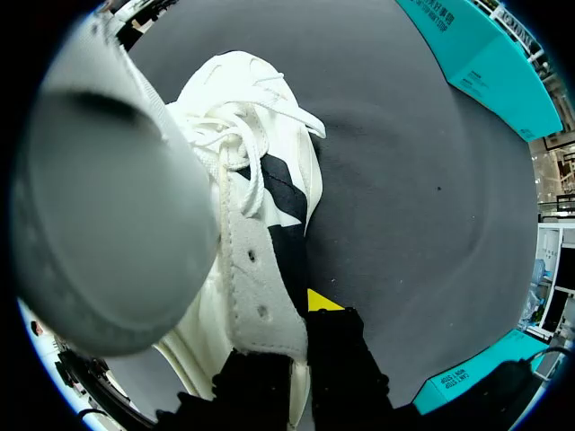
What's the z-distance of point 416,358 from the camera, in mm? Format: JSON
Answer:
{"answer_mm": 147}
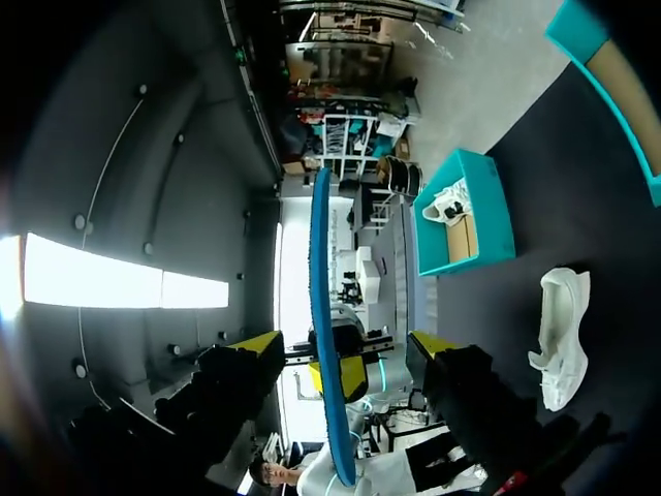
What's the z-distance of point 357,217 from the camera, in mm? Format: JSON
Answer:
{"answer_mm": 4096}
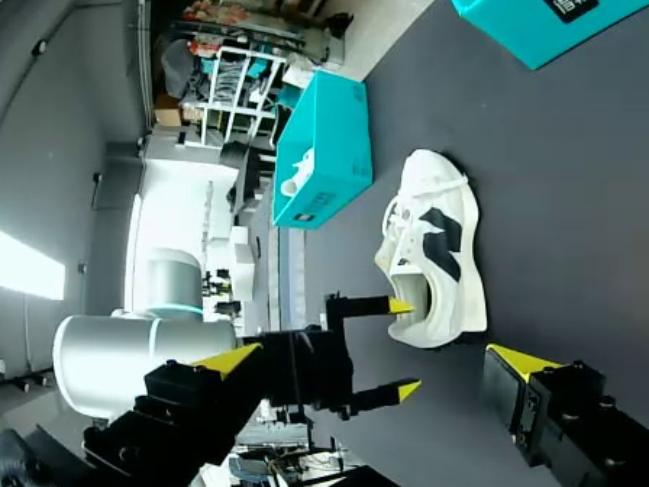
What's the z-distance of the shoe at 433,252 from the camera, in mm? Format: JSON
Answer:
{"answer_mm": 354}
